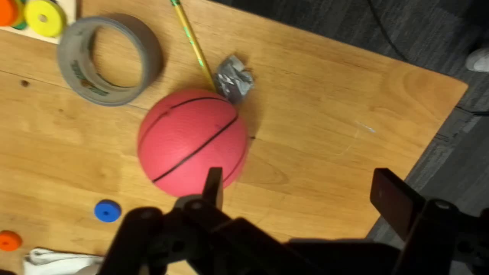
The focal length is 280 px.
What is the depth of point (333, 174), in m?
0.40
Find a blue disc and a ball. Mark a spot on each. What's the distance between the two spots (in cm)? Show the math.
Blue disc: pixel (107, 208), depth ≈ 41.9 cm
Ball: pixel (192, 138), depth ≈ 25.9 cm
Offset in the image plane ≈ 18.9 cm
Depth offset = 41.9 - 25.9 = 16.0 cm
Straight-line distance = sqrt(offset in the image plane^2 + depth offset^2) = sqrt(18.9^2 + 16.0^2) = 24.8 cm
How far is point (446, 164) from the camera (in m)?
1.38
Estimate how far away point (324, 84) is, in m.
0.34
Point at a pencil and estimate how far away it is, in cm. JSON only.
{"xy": [201, 57], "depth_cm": 32.2}
